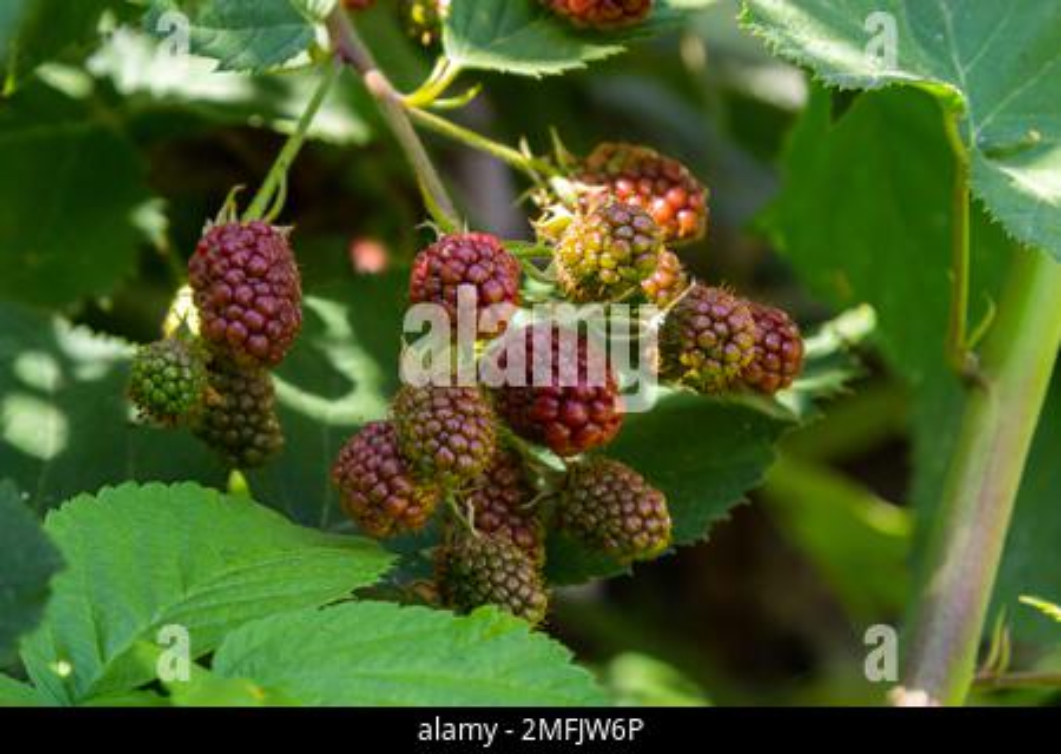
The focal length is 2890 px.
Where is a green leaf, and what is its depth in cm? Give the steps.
Pixel: (404, 660)
Opposite edges: (220, 651), (588, 675)
Span in the image = √((588 − 220)² + (675 − 651)²) = 369 px
Physical span ≈ 5.0 cm
Depth = focal length × physical span ÷ span in the image = 2890 × 5.0 ÷ 369 = 39.2 cm
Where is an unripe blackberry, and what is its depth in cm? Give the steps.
Pixel: (246, 293)
Opposite edges: (234, 222), (262, 366)
Span in the image = √((262 − 234)² + (366 − 222)²) = 147 px
Physical span ≈ 2.2 cm
Depth = focal length × physical span ÷ span in the image = 2890 × 2.2 ÷ 147 = 43.3 cm
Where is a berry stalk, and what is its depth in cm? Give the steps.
Pixel: (392, 116)
Opposite edges: (335, 8), (456, 227)
Span in the image = √((456 − 335)² + (227 − 8)²) = 250 px
Physical span ≈ 4.0 cm
Depth = focal length × physical span ÷ span in the image = 2890 × 4.0 ÷ 250 = 46.2 cm
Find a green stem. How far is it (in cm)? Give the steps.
Pixel: (958, 253)
Opposite edges: (953, 109), (963, 378)
Span in the image = √((963 − 953)² + (378 − 109)²) = 269 px
Physical span ≈ 4.6 cm
Depth = focal length × physical span ÷ span in the image = 2890 × 4.6 ÷ 269 = 49.4 cm
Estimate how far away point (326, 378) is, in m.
0.490
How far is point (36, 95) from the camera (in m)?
0.564
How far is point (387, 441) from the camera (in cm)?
42.3
